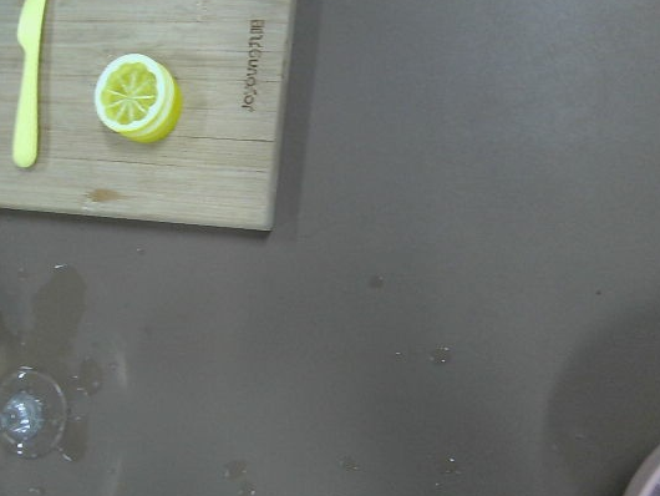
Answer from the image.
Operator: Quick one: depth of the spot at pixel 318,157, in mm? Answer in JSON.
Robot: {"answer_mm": 428}
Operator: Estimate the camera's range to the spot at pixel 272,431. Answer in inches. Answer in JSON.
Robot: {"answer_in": 16.3}
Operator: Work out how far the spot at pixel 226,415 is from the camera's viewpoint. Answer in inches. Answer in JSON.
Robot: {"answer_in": 16.6}
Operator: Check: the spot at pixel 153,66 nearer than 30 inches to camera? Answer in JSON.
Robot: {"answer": true}
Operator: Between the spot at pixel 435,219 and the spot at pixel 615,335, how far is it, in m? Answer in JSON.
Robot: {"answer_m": 0.139}
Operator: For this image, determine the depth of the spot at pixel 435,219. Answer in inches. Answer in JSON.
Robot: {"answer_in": 16.1}
